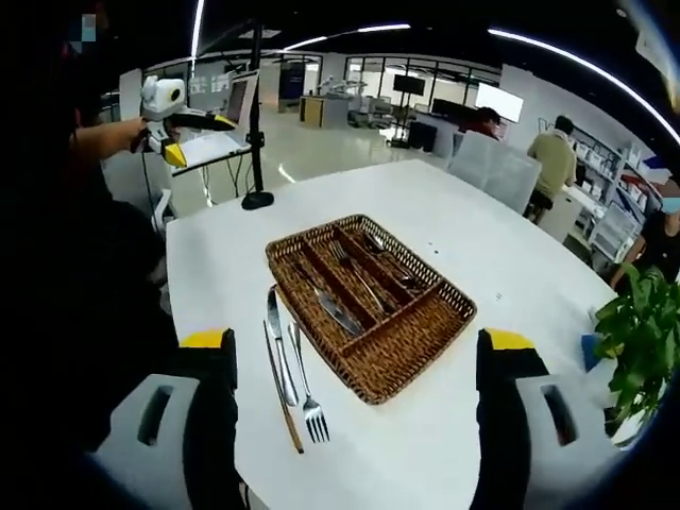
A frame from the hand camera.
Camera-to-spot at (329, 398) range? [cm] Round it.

Around 26 cm.

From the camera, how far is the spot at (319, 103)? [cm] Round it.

Around 446 cm.

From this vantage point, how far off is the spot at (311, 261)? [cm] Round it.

Around 46 cm.

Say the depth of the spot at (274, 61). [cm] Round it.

Around 454 cm.

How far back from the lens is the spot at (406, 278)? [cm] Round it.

Around 45 cm.

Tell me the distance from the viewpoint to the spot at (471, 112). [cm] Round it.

Around 377 cm.

